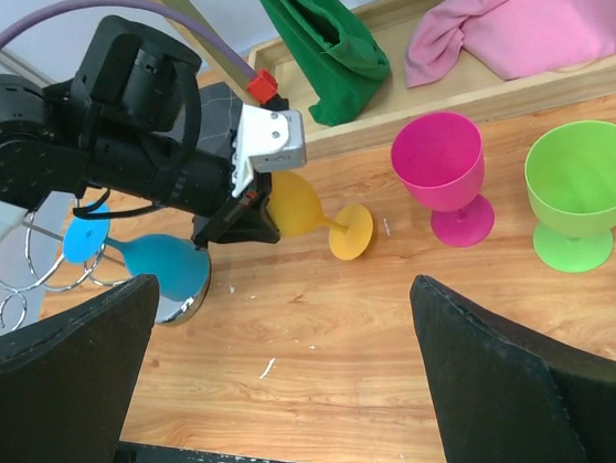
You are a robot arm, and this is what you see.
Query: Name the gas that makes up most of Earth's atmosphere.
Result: Nitrogen
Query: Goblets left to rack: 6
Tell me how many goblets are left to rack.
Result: 6 goblets
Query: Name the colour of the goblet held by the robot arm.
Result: The goblet held by the robot arm is yellow-orange.
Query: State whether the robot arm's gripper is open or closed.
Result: Closed around a goblet.
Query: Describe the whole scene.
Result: A black and white robot arm holds a plastic goblet above a wooden table, with other colourful goblets standing to the right and one lying in a wire rack on the left. Behind them is a wooden tray with green and pink cloths. Two dark gripper fingers come in from the lower edges of the view.
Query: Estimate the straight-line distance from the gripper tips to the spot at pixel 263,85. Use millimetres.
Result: I estimate 218 millimeters.
